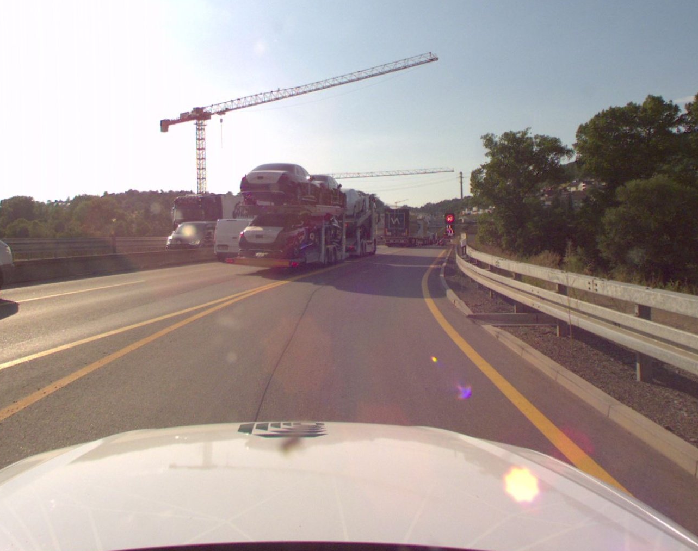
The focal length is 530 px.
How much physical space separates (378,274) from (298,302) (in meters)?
7.38

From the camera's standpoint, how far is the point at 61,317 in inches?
329

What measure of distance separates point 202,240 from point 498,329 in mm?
20863

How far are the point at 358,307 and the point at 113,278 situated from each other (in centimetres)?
899

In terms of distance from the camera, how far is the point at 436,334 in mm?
7766

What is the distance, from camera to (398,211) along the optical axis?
56.5 metres

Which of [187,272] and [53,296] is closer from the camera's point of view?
[53,296]

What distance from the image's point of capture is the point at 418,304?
10.7 meters

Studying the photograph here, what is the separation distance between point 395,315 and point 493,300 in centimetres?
229

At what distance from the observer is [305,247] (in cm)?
2063

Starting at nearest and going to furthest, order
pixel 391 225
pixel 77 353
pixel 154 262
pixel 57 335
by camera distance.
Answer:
pixel 77 353
pixel 57 335
pixel 154 262
pixel 391 225

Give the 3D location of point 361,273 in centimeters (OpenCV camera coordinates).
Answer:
(27, -11, 1834)

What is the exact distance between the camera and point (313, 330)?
7937mm

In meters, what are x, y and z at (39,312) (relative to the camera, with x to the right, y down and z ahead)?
(-5.56, 0.68, 8.85)

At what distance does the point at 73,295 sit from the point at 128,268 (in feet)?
24.1

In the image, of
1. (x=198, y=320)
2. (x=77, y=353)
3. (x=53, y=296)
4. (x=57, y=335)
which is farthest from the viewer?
(x=53, y=296)

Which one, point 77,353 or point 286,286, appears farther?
point 286,286

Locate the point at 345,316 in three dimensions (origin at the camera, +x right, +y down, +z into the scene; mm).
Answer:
(-135, 672, 9109)

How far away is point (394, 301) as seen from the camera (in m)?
11.2

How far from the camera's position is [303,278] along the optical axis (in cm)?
1592

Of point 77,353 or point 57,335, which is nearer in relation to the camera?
point 77,353

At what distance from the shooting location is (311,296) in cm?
1158

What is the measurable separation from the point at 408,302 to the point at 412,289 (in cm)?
222
